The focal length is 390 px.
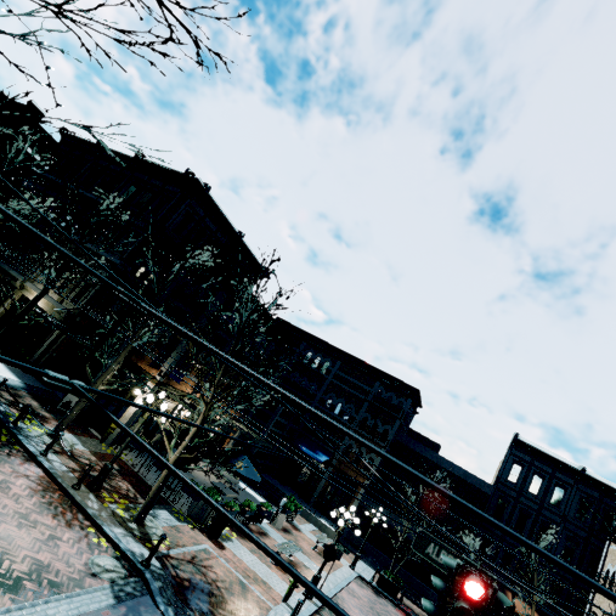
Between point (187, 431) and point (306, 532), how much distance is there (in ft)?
35.6

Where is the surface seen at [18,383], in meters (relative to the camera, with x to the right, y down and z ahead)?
(-13.52, 3.49, 19.79)

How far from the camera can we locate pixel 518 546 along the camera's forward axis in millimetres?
28103

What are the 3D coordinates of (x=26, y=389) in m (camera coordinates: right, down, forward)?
(-13.05, 3.75, 19.59)

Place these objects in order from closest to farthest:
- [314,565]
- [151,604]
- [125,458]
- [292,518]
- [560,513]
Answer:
[151,604] → [125,458] → [314,565] → [292,518] → [560,513]

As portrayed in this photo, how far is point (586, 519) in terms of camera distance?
27.5 meters

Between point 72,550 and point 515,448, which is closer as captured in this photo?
point 72,550

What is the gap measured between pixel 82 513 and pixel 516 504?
1172 inches

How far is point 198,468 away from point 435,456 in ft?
77.7

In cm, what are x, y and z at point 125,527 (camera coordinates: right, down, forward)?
(-552, 674, 1274)

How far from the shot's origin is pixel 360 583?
863 inches

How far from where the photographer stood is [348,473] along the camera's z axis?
30.8 m

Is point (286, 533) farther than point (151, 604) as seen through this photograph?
Yes

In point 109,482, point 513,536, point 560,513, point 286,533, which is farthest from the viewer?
point 560,513

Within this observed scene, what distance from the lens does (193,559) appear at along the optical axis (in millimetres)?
13388

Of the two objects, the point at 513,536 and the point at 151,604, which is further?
the point at 151,604

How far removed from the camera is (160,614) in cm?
1012

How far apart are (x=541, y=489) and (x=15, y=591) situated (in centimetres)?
3287

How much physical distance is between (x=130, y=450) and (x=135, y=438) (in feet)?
61.1

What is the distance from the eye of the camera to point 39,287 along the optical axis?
81.9 ft

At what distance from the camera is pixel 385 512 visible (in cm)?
3062

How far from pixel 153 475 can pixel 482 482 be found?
947 inches

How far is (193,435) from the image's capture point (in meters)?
13.7
